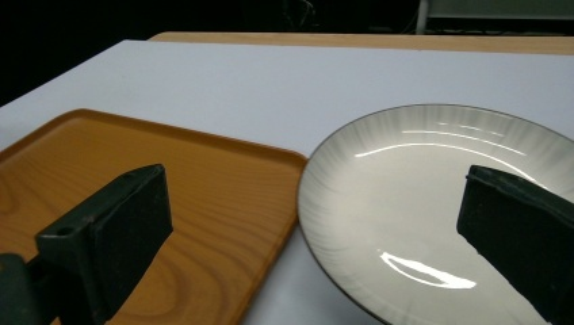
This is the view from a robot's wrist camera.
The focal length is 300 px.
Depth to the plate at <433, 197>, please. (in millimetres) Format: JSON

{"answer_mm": 210}

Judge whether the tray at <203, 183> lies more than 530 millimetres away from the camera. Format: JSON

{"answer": false}

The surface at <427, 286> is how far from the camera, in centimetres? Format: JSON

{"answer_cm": 16.6}

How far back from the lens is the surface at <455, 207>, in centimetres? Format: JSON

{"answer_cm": 19.9}

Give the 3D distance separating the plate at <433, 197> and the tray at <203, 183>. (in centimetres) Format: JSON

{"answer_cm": 18.7}

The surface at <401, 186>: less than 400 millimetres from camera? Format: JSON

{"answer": true}

